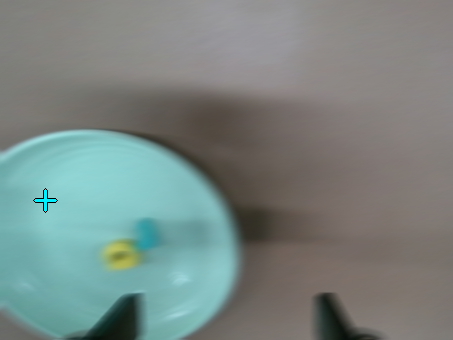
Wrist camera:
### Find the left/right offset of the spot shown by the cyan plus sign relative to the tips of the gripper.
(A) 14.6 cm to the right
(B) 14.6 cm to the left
(B) 14.6 cm to the left

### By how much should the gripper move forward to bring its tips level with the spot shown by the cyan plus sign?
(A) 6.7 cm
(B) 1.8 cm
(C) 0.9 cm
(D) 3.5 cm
(A) 6.7 cm

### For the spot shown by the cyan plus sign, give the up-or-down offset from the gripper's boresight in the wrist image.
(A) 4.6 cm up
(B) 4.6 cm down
(A) 4.6 cm up

